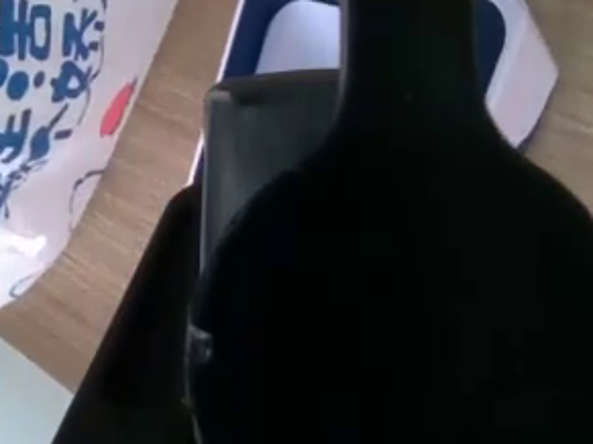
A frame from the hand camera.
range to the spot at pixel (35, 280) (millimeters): 296
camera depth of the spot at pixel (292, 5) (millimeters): 217
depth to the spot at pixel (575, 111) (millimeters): 234
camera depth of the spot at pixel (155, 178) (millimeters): 305
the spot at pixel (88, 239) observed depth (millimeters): 313
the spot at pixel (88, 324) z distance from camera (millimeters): 312
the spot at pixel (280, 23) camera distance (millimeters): 218
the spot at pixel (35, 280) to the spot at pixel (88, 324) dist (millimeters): 34
